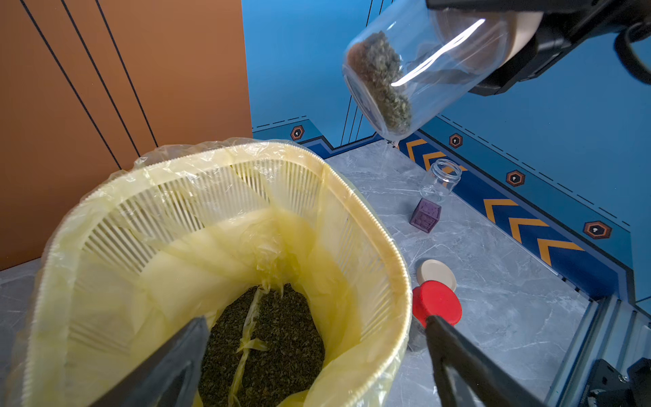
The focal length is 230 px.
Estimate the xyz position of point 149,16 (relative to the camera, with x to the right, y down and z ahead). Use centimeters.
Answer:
(-25.6, -26.1, 34.4)

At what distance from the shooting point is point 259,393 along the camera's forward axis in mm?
336

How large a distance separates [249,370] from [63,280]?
0.288 meters

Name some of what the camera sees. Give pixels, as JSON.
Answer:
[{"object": "tilted jar", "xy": [433, 66]}]

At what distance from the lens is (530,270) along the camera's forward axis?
1.881 feet

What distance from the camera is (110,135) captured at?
1.346 ft

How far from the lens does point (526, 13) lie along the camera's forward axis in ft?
0.423

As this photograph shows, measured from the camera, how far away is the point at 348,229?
0.257m

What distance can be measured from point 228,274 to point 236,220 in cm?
10.5

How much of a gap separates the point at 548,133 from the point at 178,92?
0.843 meters

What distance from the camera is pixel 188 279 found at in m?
0.307

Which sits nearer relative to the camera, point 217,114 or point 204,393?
point 204,393

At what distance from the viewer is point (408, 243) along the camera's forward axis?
0.580m

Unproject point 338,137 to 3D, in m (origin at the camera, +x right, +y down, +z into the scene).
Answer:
(0.069, -0.195, 0.766)

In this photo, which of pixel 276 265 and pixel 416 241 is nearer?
pixel 276 265

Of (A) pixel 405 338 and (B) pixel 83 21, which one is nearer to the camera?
(A) pixel 405 338

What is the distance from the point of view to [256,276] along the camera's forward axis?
40.7 cm

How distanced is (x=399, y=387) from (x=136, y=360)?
386 mm
